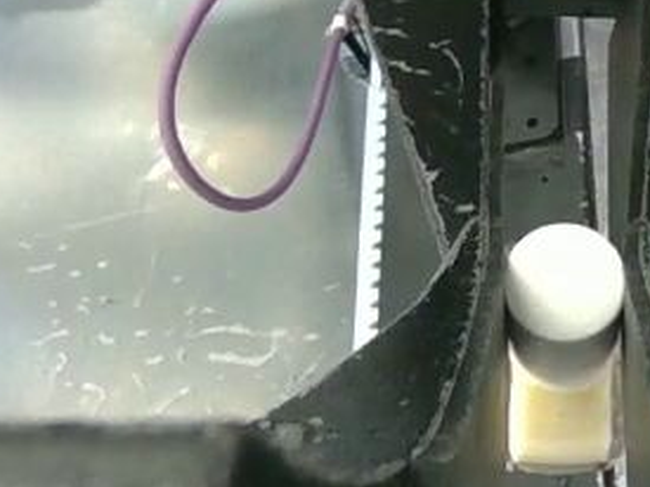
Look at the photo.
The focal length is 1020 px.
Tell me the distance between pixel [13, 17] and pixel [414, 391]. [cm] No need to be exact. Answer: 75cm.
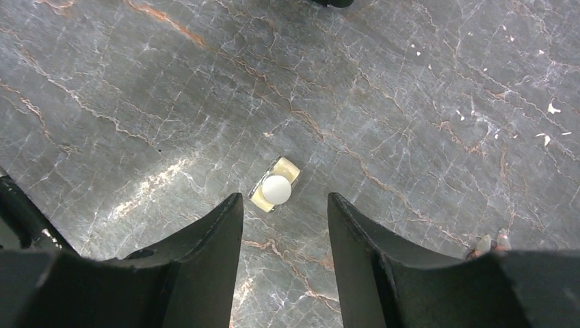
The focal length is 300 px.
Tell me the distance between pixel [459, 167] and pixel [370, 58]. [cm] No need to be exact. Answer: 11cm.
